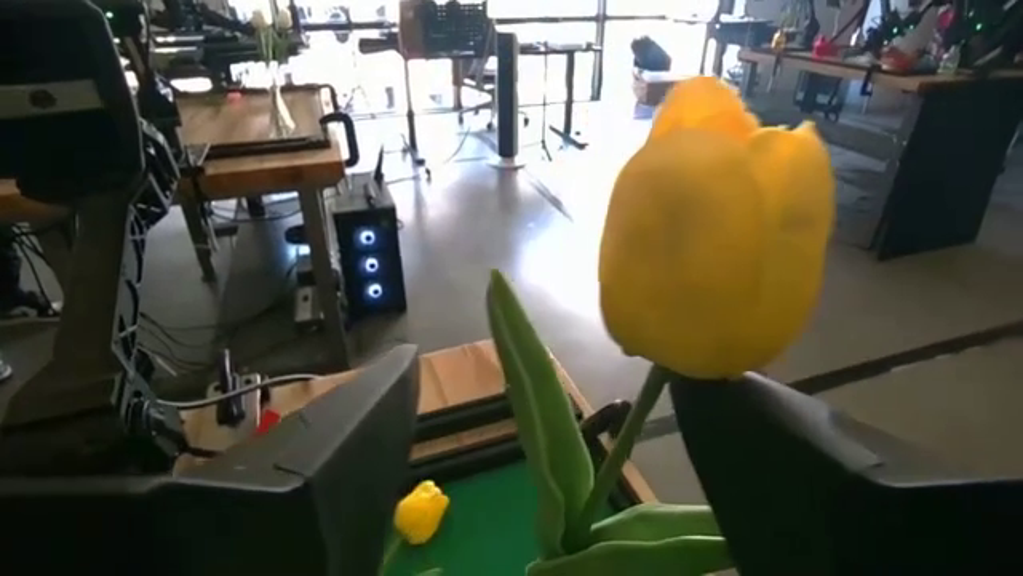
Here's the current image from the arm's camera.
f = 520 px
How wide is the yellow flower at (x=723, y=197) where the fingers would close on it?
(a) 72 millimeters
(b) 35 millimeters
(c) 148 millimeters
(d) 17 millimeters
b
